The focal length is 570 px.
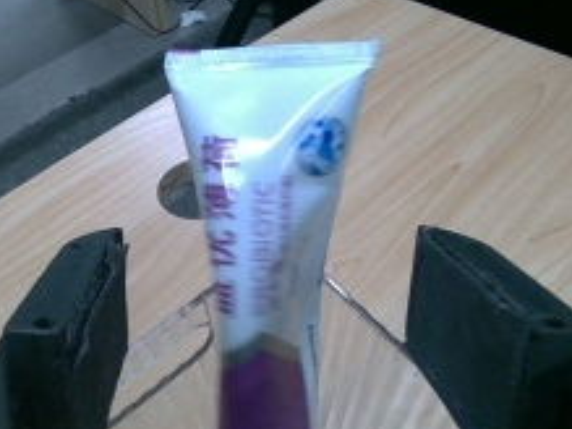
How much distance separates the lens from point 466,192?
0.325m

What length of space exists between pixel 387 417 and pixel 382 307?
0.117m

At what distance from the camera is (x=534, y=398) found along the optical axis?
7.4 centimetres

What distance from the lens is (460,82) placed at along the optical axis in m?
0.390

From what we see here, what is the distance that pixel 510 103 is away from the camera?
0.376m

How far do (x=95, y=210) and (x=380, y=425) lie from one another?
0.700ft

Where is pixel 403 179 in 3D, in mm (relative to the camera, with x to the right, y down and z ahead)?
(65, -19, 331)

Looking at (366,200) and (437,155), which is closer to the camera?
(366,200)

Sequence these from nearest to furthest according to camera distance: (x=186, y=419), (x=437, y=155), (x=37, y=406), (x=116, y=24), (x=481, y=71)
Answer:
(x=37, y=406) → (x=186, y=419) → (x=437, y=155) → (x=481, y=71) → (x=116, y=24)

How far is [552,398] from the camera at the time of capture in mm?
74

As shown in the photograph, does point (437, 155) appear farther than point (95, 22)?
No

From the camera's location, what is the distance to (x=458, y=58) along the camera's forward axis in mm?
408

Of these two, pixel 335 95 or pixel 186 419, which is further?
pixel 186 419

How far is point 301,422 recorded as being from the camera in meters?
0.095

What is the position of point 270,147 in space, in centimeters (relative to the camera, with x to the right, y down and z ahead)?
(-0.3, -1.0, 8.4)

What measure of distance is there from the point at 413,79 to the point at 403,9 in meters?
0.091

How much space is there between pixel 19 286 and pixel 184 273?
8.7 centimetres

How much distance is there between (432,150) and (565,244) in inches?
3.47

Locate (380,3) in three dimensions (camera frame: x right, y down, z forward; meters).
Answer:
(0.071, -0.163, 0.460)

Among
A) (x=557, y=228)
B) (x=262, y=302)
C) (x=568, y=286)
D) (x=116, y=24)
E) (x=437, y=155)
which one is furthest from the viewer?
(x=116, y=24)

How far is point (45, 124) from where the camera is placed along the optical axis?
1.330 metres

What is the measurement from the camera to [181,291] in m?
0.281
